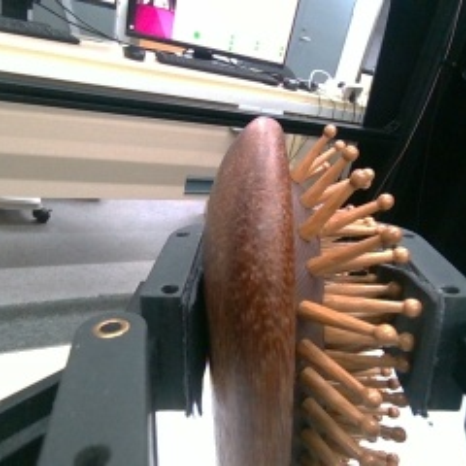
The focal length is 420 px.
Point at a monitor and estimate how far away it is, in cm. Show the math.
Position in the image: (235, 28)
Edges: (127, 33), (290, 33)
Apparent size = 290 − 127 = 163 px
Physical size ≈ 60.6 cm
Depth = focal length × physical size / apparent size = 420 × 60.6 / 163 = 156.1 cm
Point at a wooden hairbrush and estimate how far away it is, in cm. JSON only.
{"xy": [270, 296], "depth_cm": 7.2}
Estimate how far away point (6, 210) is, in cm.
175.6
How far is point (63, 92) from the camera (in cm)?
85.4
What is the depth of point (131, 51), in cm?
128.9
